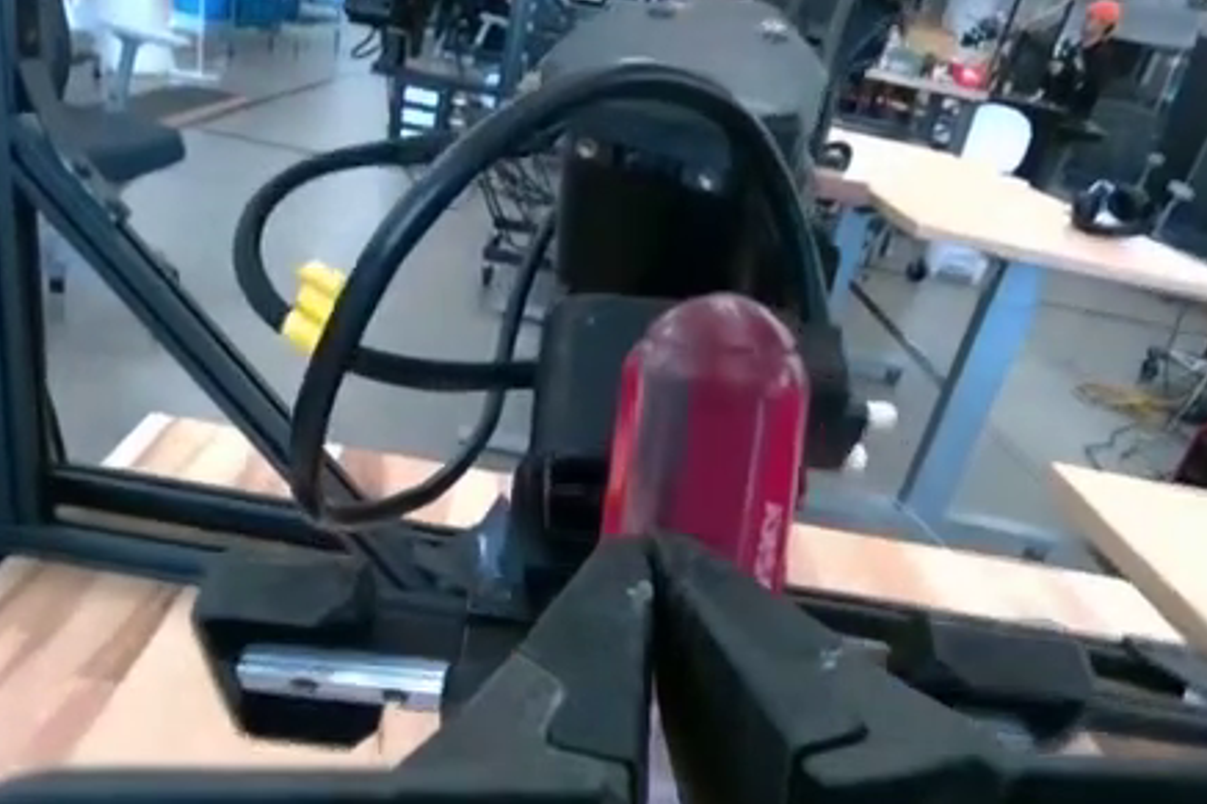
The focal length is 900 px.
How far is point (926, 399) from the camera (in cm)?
308.5
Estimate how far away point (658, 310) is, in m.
0.167
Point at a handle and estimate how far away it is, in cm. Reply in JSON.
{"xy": [713, 476], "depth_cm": 11.9}
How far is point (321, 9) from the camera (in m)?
4.653
